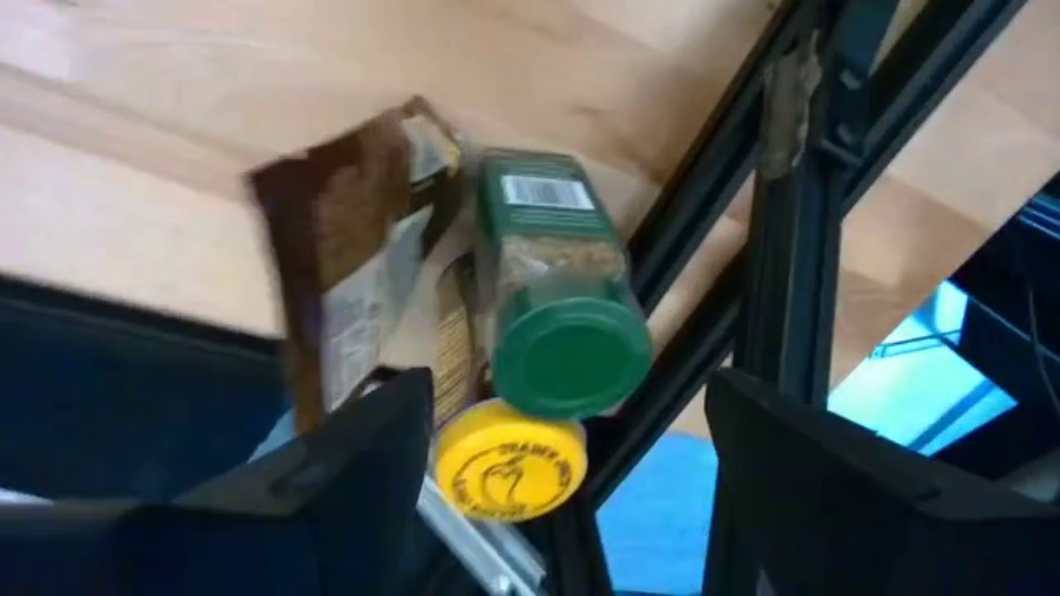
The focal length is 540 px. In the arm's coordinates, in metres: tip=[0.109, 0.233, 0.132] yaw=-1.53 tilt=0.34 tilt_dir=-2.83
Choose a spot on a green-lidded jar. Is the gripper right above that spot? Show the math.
Green-lidded jar: pixel (555, 290)
Where the gripper would land: (521, 124)
Offset right in the picture ≈ 0.002 m
Offset up in the picture ≈ -0.007 m
Picture right, in the arm's axes = (cos(yaw), sin(yaw)) = (cos(-1.53), sin(-1.53)) = (0.041, -0.999)
Picture up, in the arm's axes = (-sin(yaw), cos(yaw)) = (0.999, 0.041)
Move = offset right · picture right + offset up · picture up = 0.002 · (0.041, -0.999) + (-0.007) · (0.999, 0.041) = (-0.007, -0.002) m
New position = tip + move = (0.109, 0.233) + (-0.007, -0.002) = (0.102, 0.231) m
Distance to move = √((-0.007)² + (-0.002)²) = 0.007 m
Lined up (within 0.02 m)? 0.007 < 0.02, so yes
